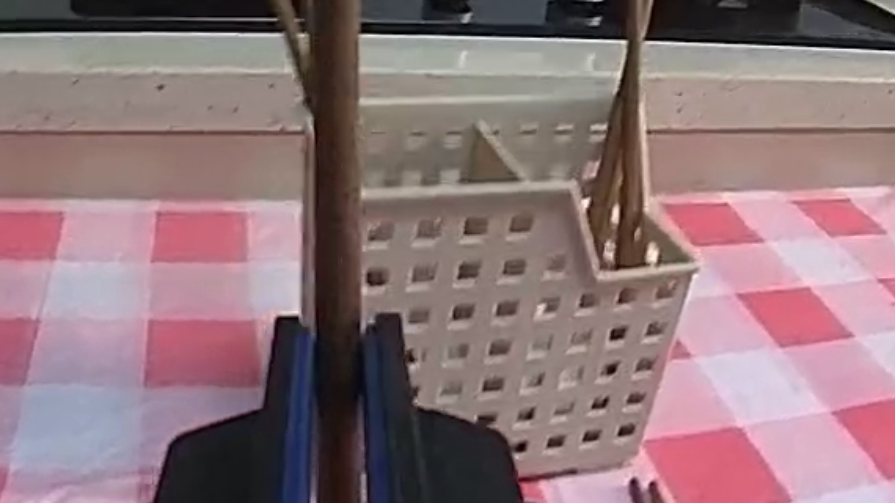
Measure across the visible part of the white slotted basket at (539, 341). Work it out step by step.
Physical size ≈ 16.1 cm
Opposite edges: (526, 99), (531, 476)
Size in the image = √((531 − 526)² + (476 − 99)²) = 377 px
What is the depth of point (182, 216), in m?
0.601
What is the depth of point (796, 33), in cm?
72.8
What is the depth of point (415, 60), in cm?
61.3
